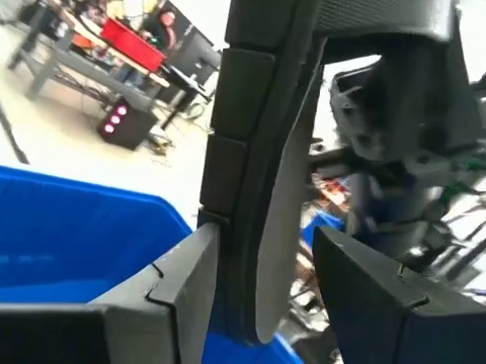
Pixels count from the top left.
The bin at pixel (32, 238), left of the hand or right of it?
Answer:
Left.
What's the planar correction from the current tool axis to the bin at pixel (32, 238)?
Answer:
Left: 28.9 cm; down: 16.0 cm.
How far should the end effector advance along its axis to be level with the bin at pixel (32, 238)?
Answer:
28.7 cm.
